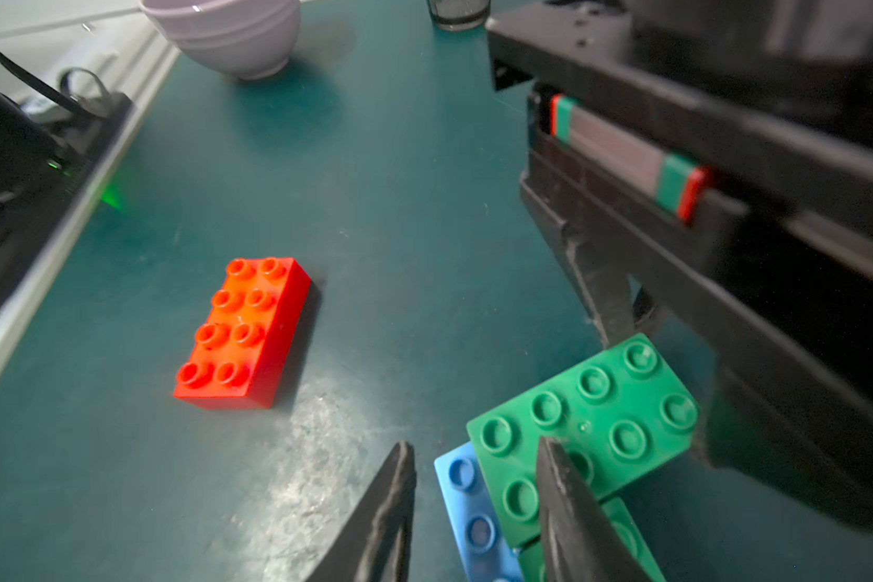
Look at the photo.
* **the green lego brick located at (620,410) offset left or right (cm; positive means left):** -5
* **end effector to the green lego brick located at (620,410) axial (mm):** 17
